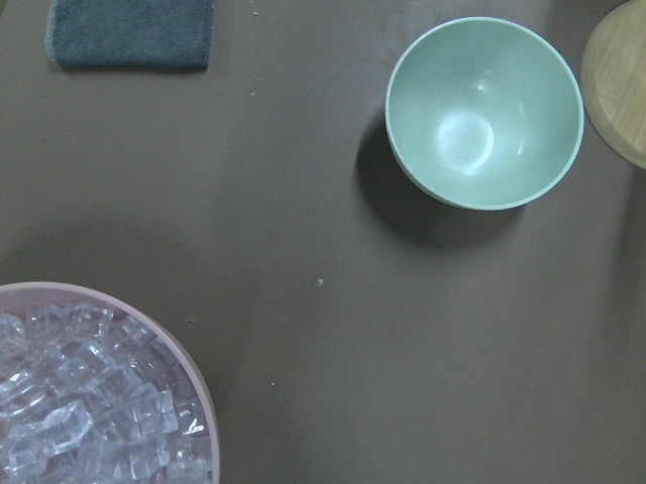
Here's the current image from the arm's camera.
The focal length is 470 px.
How far into the scene is point (222, 420), counting from the camera in centimetres? Tell me briefly.
Answer:
Maybe 33.9 centimetres.
Need depth of point (373, 199) from the camera. Use centimetres. Answer in a sentence.
Answer:
It's 36.2 centimetres away.
farther from camera: point (609, 200) than point (26, 314)? Return a boolean.
Answer:
True
Depth estimate for point (199, 216), please. Use centimetres. Tell me briefly.
Answer:
Approximately 35.7 centimetres.
What distance separates point (26, 314) from point (609, 200) in centimetres? Tell me briefly.
Answer:
About 41.9 centimetres apart.
What is the depth value of point (626, 194) in centimetres? Answer in a sentence.
Answer:
The camera is 36.7 centimetres from point (626, 194).
